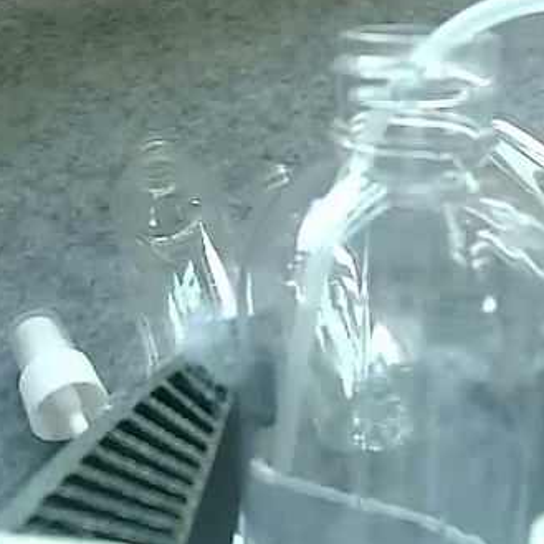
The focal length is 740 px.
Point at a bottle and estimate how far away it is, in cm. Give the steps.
Location: (166, 204)
Edge pixels: (124, 260), (225, 239)
Size in pixels = √((225 − 124)² + (260 − 239)²) = 103 px
True size ≈ 3.9 cm
Distance = focal length × true size ÷ size in pixels = 740 × 3.9 ÷ 103 = 28.0 cm
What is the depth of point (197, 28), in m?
0.412
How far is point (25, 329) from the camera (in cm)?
23.7
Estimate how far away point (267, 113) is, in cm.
35.6
